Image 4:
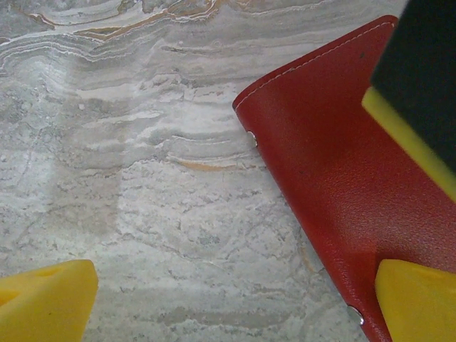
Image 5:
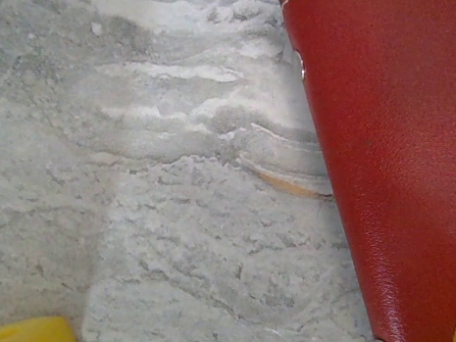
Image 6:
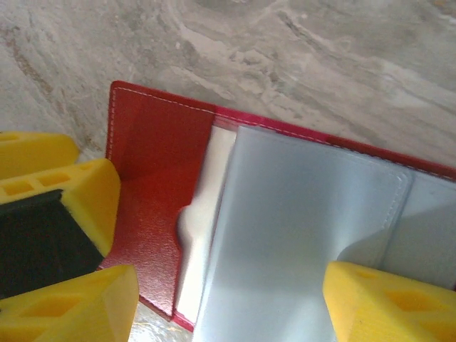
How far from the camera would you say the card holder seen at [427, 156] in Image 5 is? Approximately 80 mm.
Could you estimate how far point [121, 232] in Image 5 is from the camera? Its depth is about 95 mm.
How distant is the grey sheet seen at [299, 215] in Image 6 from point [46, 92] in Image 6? My estimate is 170 mm.
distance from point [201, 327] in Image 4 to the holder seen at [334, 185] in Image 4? Around 69 mm.
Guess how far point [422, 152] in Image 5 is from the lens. That's 80 mm.
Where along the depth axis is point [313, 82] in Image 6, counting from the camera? Somewhere near 93 mm.
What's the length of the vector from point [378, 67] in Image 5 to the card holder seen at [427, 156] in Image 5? The distance is about 22 mm.
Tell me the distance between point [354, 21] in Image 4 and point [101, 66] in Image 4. Roughly 121 mm.
